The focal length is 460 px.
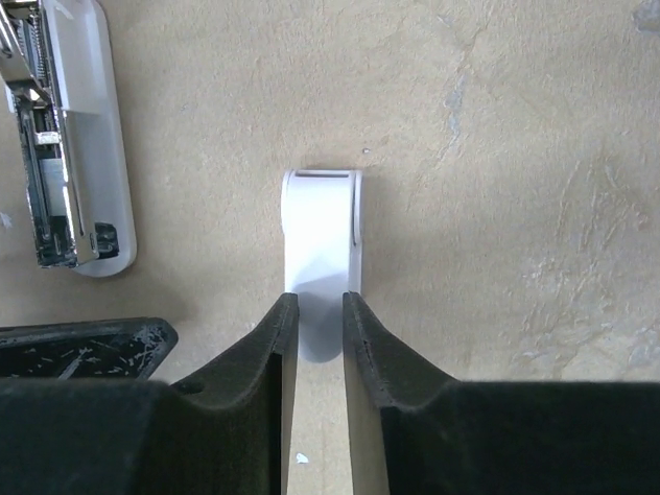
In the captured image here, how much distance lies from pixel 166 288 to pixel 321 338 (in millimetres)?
79

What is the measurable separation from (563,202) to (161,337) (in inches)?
6.34

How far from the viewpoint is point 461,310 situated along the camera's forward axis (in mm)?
184

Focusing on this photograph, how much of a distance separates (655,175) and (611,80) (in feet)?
0.13

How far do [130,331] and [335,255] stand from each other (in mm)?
81

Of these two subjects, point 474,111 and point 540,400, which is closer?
point 540,400

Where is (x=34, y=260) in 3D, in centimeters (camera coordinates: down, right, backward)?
(0.6, -12.6, -19.1)

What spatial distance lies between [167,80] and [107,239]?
0.214 feet

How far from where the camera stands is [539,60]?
0.16 metres

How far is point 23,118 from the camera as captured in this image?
0.15m

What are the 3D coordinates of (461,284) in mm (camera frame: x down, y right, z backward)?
(15, 52, -182)

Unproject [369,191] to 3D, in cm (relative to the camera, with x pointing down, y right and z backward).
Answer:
(-2.1, 1.5, -17.6)

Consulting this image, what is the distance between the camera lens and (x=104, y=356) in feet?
0.52

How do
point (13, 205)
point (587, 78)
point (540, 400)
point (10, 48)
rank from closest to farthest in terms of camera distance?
point (540, 400) → point (10, 48) → point (587, 78) → point (13, 205)

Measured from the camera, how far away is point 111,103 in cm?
16.9

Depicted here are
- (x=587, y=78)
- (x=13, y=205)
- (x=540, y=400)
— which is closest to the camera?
(x=540, y=400)

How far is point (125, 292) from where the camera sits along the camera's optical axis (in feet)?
0.63

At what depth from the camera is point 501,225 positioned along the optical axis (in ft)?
0.58

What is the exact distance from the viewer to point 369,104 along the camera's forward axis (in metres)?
0.17

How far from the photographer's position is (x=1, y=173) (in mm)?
184

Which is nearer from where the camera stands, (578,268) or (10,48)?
(10,48)

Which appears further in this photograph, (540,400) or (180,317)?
(180,317)

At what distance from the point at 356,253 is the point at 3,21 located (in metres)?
0.13
